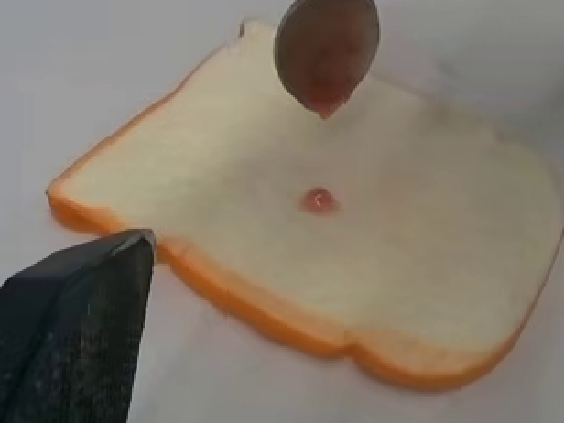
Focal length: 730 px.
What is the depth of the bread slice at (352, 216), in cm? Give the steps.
True size ≈ 14.2 cm
Edge pixels: (139, 115), (534, 303)
Size in pixels = √((534 − 139)² + (303 − 115)²) = 437 px
Distance from the camera = focal length × true size ÷ size in pixels = 730 × 14.2 ÷ 437 = 23.7 cm
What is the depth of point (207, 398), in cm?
18.8
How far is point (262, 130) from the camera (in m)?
0.249
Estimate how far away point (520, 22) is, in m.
0.322
